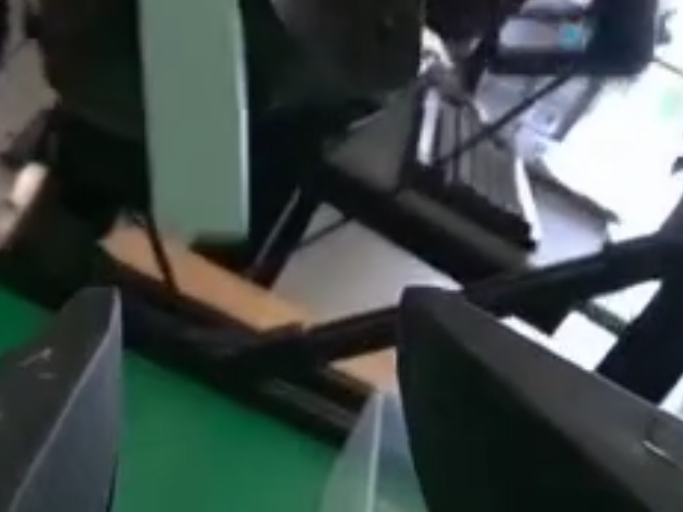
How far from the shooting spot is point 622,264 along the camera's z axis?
61.2cm

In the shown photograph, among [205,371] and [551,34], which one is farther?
[205,371]

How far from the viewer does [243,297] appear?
72.1cm

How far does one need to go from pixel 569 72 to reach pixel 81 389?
0.179 meters

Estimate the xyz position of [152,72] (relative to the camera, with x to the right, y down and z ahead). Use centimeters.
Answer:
(-2.9, -2.8, 14.3)

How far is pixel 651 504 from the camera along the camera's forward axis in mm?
67

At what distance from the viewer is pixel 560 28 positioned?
0.753 feet

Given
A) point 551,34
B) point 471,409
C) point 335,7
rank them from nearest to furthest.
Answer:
point 471,409, point 335,7, point 551,34

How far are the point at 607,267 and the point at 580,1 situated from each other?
15.80 inches

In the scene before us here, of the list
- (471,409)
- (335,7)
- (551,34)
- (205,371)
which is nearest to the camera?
(471,409)

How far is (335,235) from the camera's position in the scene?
1.020 metres

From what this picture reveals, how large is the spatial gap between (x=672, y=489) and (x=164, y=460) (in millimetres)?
485

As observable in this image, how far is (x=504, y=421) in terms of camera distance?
84mm

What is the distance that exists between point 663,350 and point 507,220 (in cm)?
41.4

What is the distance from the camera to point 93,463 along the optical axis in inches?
3.45

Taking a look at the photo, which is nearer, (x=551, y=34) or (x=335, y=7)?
(x=335, y=7)

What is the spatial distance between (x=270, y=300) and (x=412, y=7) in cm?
56.0

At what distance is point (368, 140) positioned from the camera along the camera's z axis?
106.9 centimetres

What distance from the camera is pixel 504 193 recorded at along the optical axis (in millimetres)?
1066

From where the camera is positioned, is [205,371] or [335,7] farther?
[205,371]

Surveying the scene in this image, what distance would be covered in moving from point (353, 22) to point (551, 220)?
3.375 ft

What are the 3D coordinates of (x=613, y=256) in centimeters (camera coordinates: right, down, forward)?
(15.8, -0.2, 61.3)

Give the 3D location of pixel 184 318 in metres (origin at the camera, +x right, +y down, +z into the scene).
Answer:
(-0.104, 0.041, 0.629)
